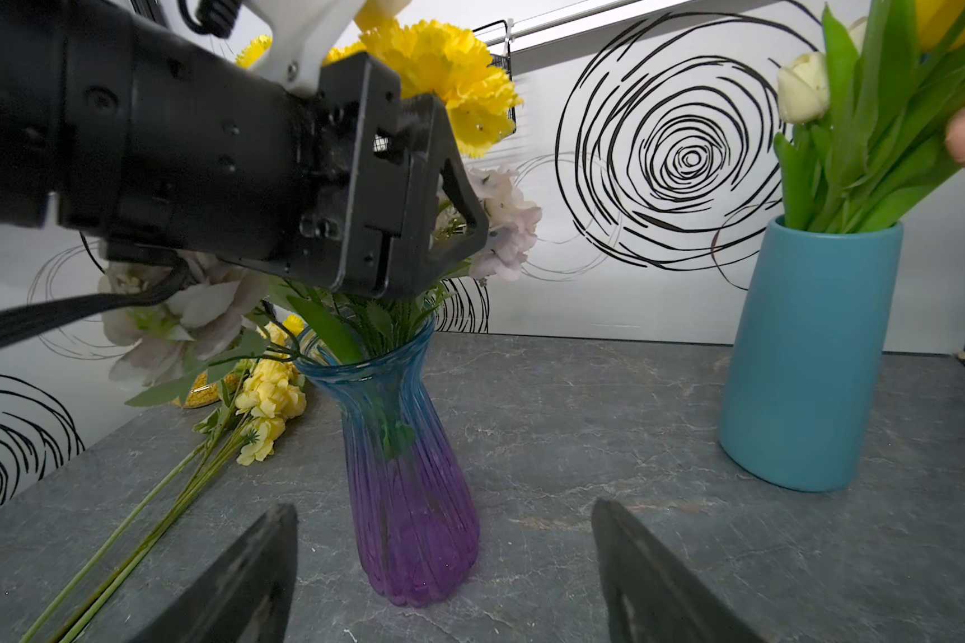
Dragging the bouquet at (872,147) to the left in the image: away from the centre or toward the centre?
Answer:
toward the centre
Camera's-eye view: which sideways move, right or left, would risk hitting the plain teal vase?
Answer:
right
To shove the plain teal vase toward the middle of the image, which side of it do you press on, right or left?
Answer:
right
